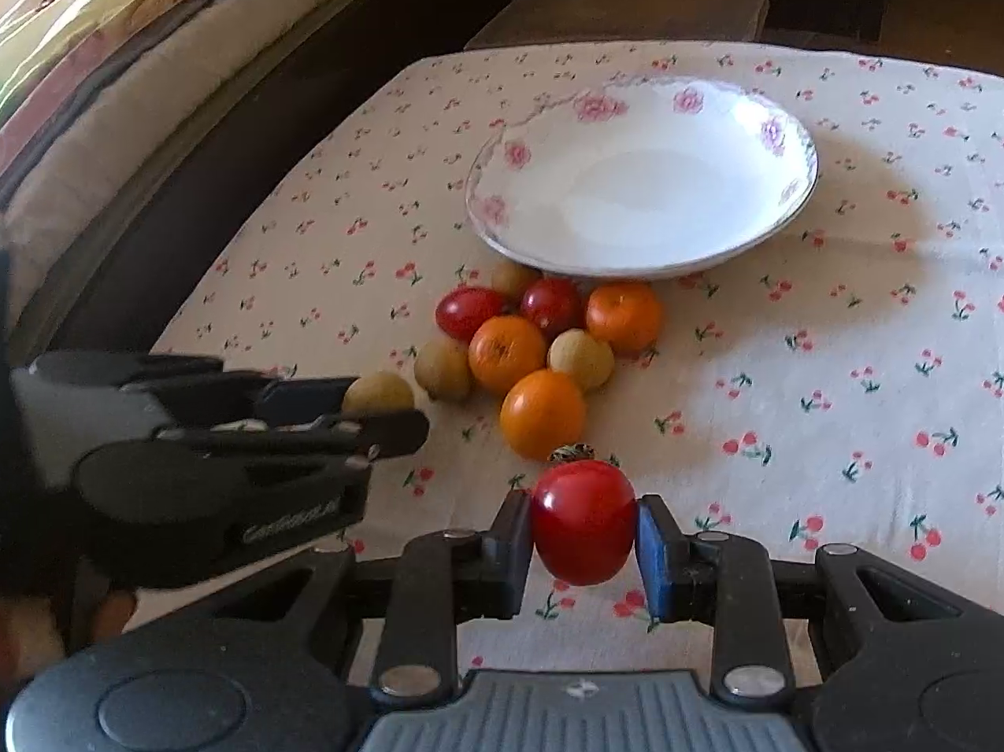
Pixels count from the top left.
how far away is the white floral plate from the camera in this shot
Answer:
0.320 m
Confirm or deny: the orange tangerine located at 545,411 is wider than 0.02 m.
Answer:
yes
